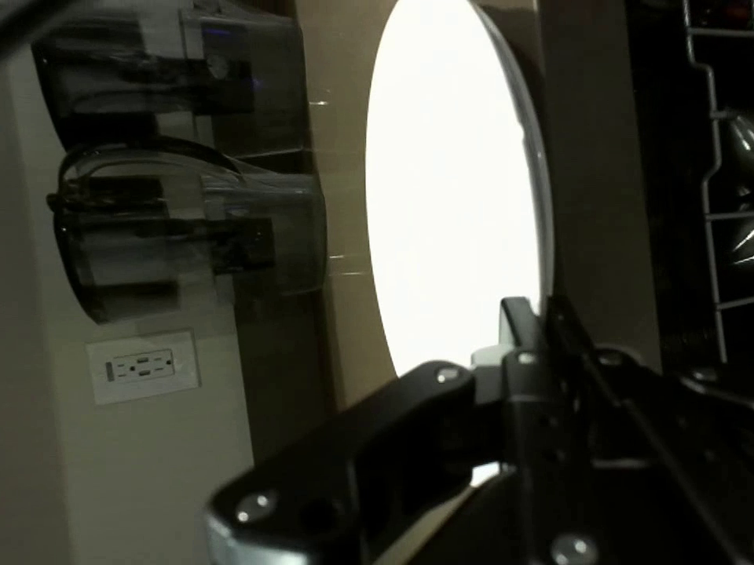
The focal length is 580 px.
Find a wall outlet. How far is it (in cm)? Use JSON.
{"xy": [144, 367], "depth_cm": 74.4}
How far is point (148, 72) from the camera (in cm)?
62.0
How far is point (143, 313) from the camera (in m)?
0.65
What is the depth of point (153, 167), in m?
0.58
